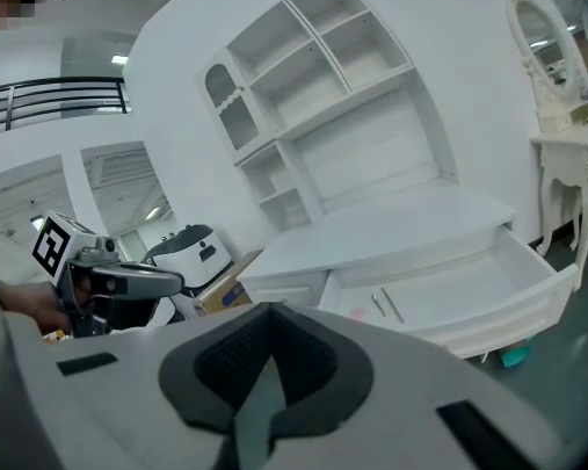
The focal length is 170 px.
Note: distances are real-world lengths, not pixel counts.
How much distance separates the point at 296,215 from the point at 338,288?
699mm

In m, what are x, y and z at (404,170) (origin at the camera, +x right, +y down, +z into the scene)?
(0.606, -0.335, 0.848)

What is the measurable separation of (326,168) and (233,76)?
0.743m

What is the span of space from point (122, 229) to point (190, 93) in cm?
559.4

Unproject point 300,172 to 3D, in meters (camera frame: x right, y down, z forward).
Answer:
(0.043, -0.347, 0.937)

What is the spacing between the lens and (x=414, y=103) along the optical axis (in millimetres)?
651

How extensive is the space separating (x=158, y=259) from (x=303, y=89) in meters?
1.475

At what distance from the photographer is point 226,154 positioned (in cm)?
119.1

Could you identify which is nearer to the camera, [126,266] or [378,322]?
[126,266]

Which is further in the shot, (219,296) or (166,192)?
(166,192)

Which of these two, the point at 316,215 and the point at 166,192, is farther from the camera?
the point at 166,192

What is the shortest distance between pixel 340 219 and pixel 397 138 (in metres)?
0.534

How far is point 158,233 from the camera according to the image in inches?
203.64

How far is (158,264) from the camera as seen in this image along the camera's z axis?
1040mm

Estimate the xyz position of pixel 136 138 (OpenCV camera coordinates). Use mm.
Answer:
(-1903, -1147, 1427)

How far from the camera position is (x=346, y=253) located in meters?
0.572

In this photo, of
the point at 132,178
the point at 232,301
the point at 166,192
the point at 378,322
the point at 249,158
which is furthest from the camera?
the point at 132,178

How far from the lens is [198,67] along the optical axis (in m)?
0.913

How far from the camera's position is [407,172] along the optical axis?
0.845 metres

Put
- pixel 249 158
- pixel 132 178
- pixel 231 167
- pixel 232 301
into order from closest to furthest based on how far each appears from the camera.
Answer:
pixel 249 158
pixel 232 301
pixel 231 167
pixel 132 178

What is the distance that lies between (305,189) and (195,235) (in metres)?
0.881

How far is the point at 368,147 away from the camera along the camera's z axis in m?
0.867

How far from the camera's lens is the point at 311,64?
2.289 feet
